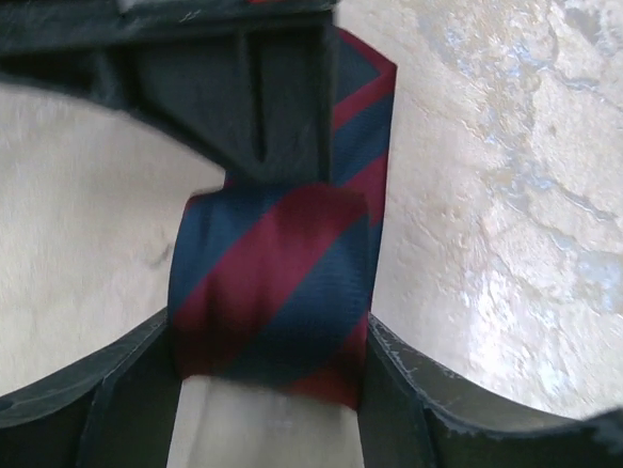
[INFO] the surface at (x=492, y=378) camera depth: 0.17 meters
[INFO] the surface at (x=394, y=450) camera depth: 0.09 meters
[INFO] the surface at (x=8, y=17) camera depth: 0.10 meters
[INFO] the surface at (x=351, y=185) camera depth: 0.18 meters
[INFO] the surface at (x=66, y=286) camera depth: 0.17 meters
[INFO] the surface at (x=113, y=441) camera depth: 0.08 meters
